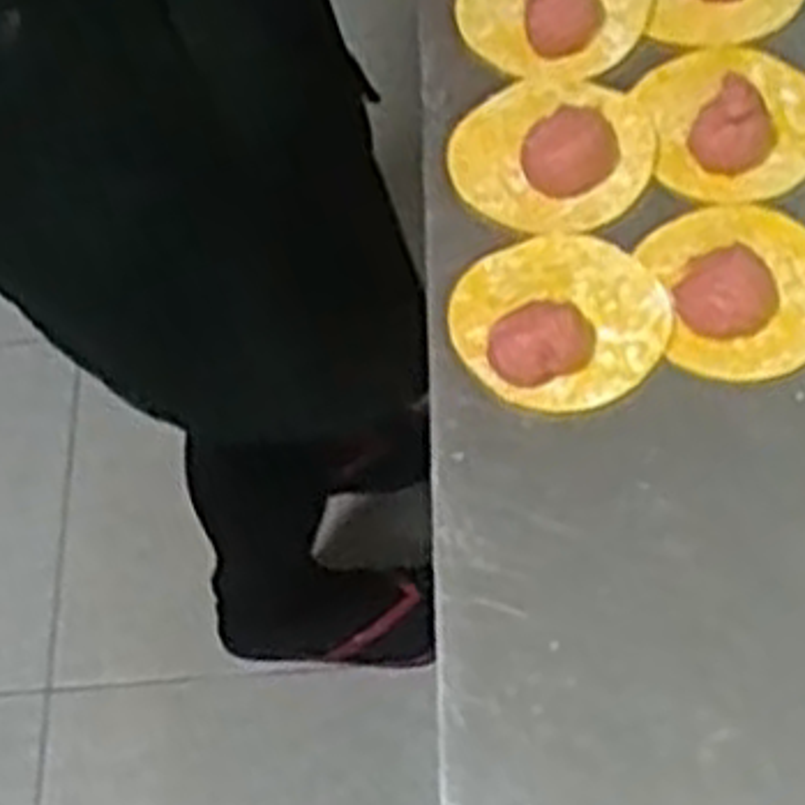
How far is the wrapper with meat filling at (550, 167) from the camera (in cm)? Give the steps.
Endpoints: (445, 158), (655, 158)
Actual span ≈ 8.7 cm
Span in pixels = 655 − 445 = 210 px
Focal length ≈ 1490 px
Distance = focal length × actual span / span in pixels = 1490 × 8.7 / 210 = 61.7 cm
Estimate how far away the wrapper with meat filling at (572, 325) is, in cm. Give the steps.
Endpoints: (446, 325), (672, 325)
Actual span ≈ 8.9 cm
Span in pixels = 672 − 446 = 226 px
Distance = focal length × actual span / span in pixels = 1490 × 8.9 / 226 = 58.7 cm
